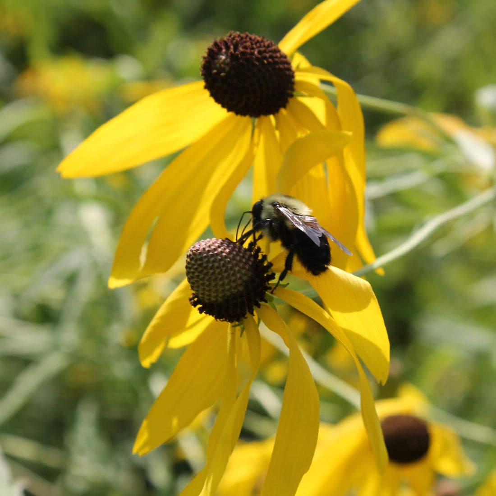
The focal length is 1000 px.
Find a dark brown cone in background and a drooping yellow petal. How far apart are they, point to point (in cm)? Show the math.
Dark brown cone in background: pixel (406, 438), depth ≈ 23.2 cm
Drooping yellow petal: pixel (351, 149), depth ≈ 18.0 cm
Difference in the image plane ≈ 6.4 cm
Depth difference = 23.2 − 18.0 = 5.2 cm
Total distance = √(difference in the image plane² + depth difference²) = √(6.4² + 5.2²) = 8.2 cm
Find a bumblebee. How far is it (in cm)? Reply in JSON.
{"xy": [293, 232], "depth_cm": 18.0}
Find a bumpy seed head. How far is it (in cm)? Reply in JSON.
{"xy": [248, 75], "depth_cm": 19.4}
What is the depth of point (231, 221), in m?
0.27
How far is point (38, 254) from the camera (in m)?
0.30
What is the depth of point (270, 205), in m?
0.18
